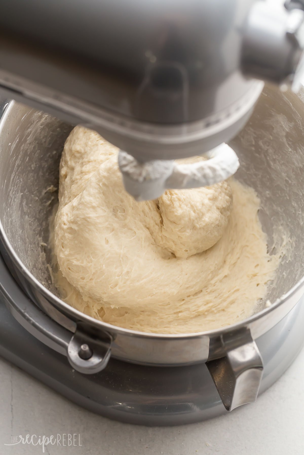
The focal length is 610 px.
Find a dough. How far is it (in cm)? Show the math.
Pixel: (156, 246)
Edge pixels: (58, 208), (265, 292)
Size in pixels = √((265 - 58)² + (292 - 208)²) = 223 px
Physical size ≈ 17.5 cm
Distance = focal length × physical size / size in pixels = 610 × 17.5 / 223 = 47.9 cm
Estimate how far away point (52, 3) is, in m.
0.273
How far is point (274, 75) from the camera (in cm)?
27.6
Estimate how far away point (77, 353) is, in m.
0.376
